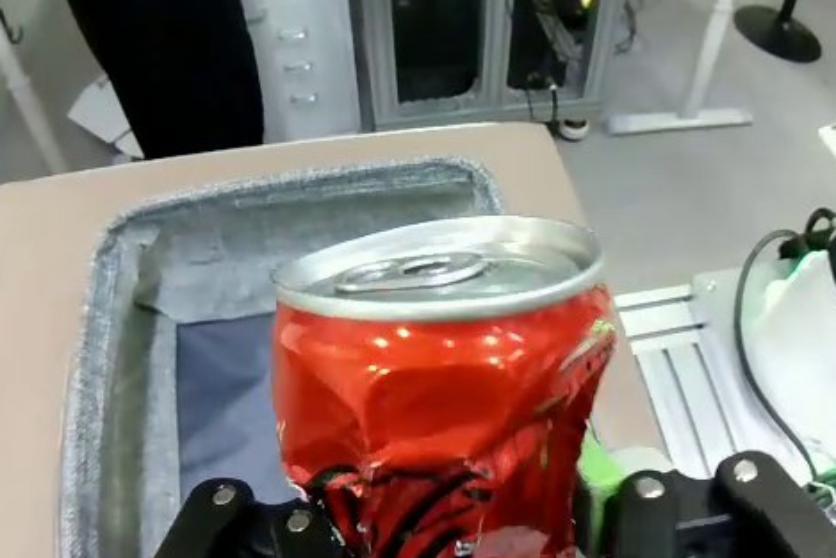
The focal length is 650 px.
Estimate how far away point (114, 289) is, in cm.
31.7
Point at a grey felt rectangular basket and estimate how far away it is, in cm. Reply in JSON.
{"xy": [189, 257], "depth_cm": 37.4}
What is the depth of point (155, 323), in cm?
36.4
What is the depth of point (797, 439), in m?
0.42
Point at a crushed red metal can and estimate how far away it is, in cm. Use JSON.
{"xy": [444, 348], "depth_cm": 10.3}
